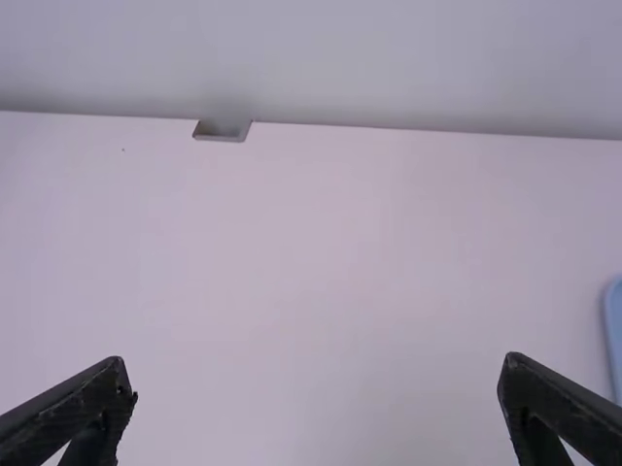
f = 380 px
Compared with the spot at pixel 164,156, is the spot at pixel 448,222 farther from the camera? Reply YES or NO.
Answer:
NO.
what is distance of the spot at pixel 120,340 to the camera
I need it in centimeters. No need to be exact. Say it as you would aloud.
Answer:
Thirty-two centimetres.
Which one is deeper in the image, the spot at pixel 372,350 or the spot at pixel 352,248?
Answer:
The spot at pixel 352,248.
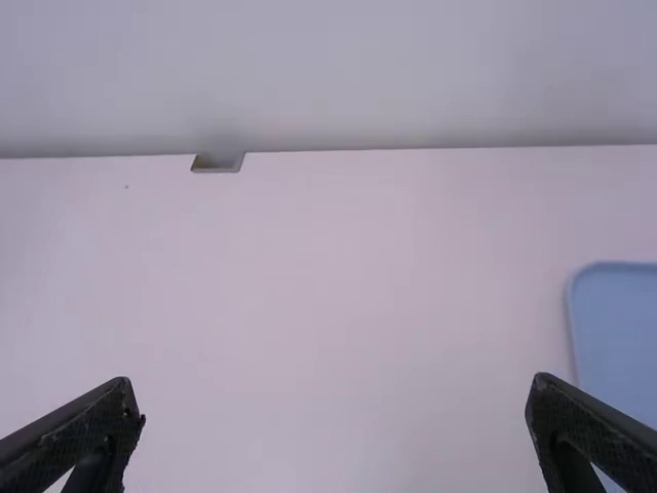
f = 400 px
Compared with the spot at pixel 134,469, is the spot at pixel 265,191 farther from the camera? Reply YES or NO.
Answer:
YES.
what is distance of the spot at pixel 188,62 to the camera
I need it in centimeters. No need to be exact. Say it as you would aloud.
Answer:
Forty-two centimetres.
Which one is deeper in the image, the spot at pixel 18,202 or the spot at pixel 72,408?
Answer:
The spot at pixel 18,202.
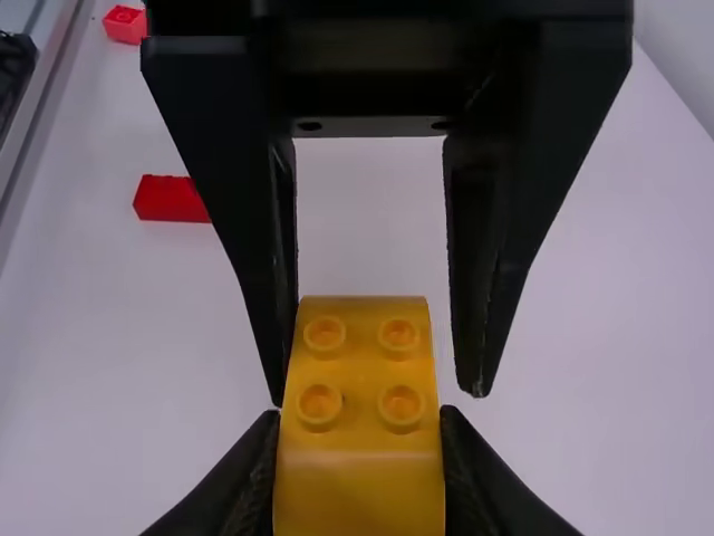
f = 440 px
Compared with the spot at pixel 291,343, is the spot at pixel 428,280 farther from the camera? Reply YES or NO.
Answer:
YES.
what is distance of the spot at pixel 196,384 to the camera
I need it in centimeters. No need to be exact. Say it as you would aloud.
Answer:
Twenty-eight centimetres.
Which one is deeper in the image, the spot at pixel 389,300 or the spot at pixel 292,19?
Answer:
The spot at pixel 389,300.
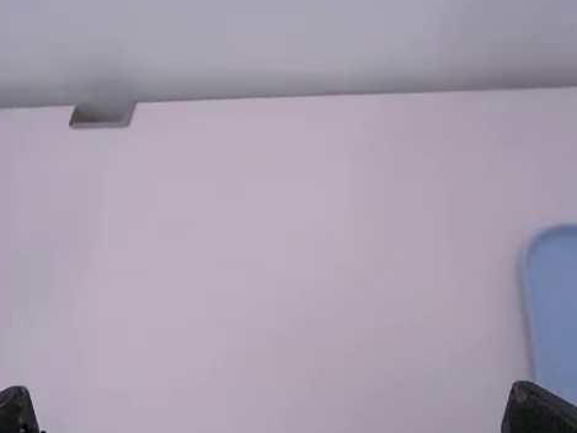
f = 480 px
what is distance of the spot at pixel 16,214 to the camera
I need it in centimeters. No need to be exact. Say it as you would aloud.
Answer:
Forty-one centimetres.
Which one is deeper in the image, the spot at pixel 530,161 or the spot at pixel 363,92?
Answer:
The spot at pixel 363,92.
